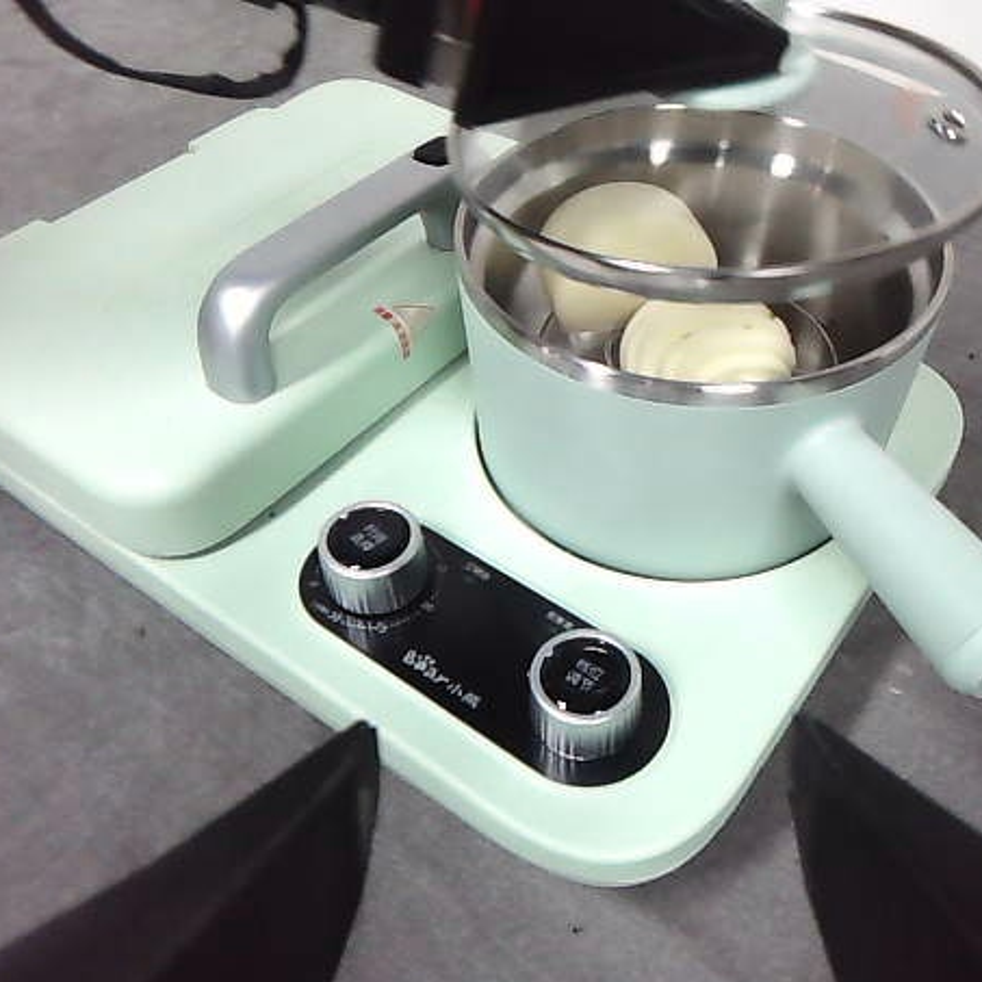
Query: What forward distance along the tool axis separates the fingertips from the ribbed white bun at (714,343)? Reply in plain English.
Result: In the pointing direction, the distance still to close between the jaws and the ribbed white bun at (714,343) is 20.0 centimeters.
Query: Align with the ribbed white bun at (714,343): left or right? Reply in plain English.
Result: The ribbed white bun at (714,343) lies to the gripper's right.
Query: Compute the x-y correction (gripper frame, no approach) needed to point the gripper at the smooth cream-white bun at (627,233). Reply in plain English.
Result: In the gripper's own frame, pointing the fingers straight at the smooth cream-white bun at (627,233) calls for a shift of 1.5 centimeters right and 4.1 centimeters up.
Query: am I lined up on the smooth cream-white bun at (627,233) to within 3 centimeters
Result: no
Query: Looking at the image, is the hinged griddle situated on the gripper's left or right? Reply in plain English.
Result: To reach the hinged griddle, the hand has to go left.
